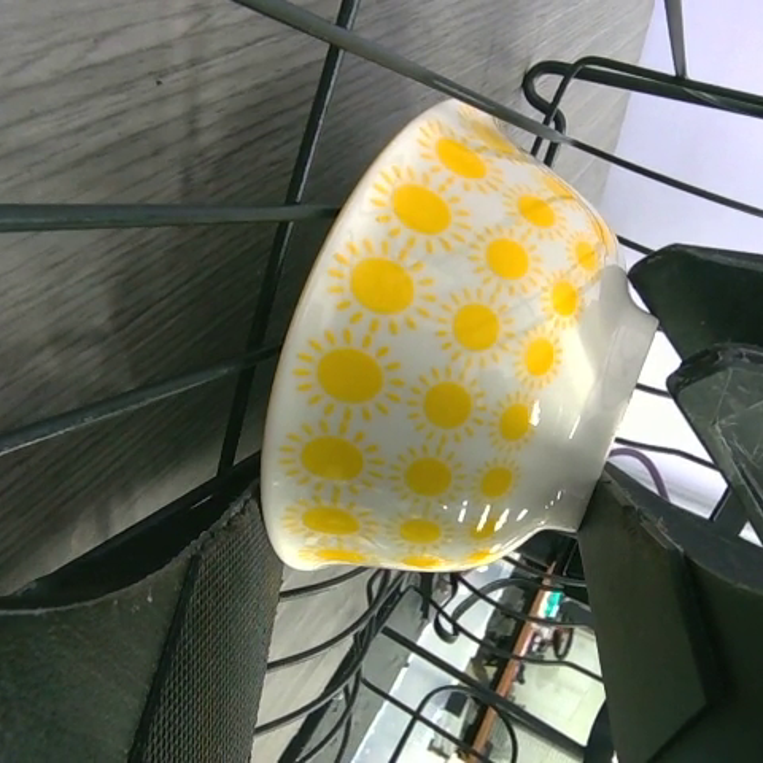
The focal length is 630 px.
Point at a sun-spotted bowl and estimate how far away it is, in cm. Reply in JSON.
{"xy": [468, 342], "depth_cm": 10.2}
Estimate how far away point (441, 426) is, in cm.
10.3
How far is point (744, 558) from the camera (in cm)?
8.2
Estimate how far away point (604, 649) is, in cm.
11.7
